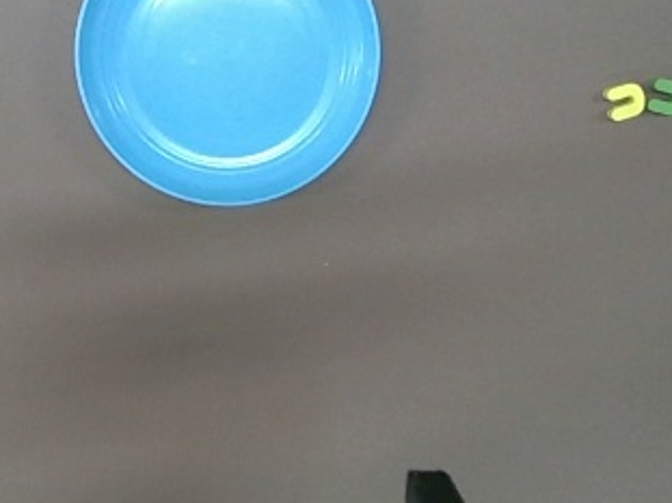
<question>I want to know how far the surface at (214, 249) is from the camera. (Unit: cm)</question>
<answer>58.8 cm.</answer>
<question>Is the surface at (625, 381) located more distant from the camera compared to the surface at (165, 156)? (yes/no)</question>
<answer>yes</answer>
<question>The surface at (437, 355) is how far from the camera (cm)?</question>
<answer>I'd say 63.6 cm.</answer>
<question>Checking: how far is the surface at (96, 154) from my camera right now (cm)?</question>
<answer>Close to 55.7 cm.</answer>
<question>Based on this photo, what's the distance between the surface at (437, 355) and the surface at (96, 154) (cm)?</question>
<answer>Roughly 28.6 cm in a straight line.</answer>
